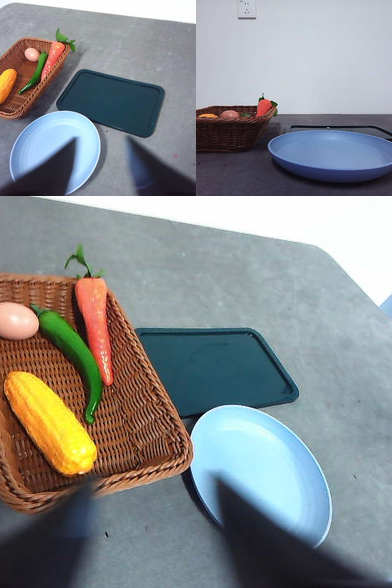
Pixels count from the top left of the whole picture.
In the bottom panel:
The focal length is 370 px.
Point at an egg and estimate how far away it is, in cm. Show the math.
Pixel: (13, 321)
Opposite edges: (11, 302), (11, 339)
Apparent size = 339 - 302 = 37 px
True size ≈ 4.4 cm
Distance from the camera = focal length × true size / apparent size = 370 × 4.4 / 37 = 44.0 cm
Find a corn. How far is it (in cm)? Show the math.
Pixel: (49, 422)
Opposite edges: (29, 437), (68, 408)
Apparent size = √((68 - 29)² + (437 - 408)²) = 49 px
True size ≈ 4.7 cm
Distance from the camera = focal length × true size / apparent size = 370 × 4.7 / 49 = 35.5 cm
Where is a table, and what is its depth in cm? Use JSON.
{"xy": [230, 269], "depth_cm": 83.2}
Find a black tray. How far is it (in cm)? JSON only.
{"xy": [214, 367], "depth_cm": 59.0}
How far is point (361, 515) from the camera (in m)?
0.521
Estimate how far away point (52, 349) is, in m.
0.474
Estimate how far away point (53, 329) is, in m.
0.458
